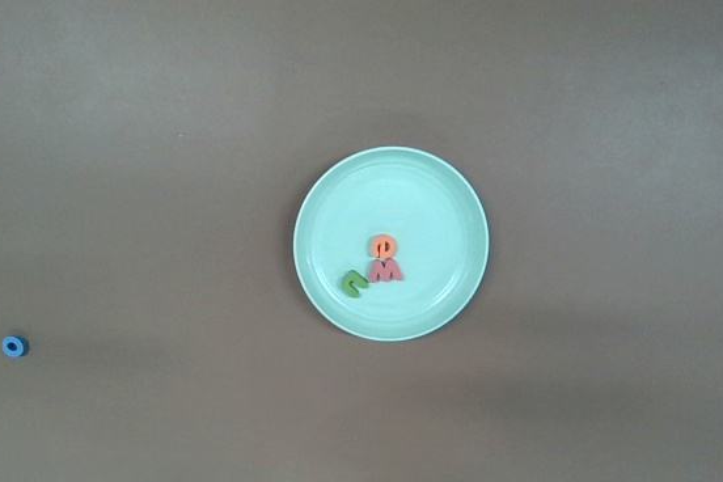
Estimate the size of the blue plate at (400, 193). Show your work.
Actual span ≈ 19.8 cm
Opposite edges: (294, 243), (487, 243)
Span in pixels = 487 - 294 = 193 px
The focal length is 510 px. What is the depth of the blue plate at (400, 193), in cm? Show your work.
Depth = focal length · actual span / span in pixels = 510 · 19.8 / 193 = 52.3 cm
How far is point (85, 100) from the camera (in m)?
0.510
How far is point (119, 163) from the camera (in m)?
0.526
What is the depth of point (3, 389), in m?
0.600
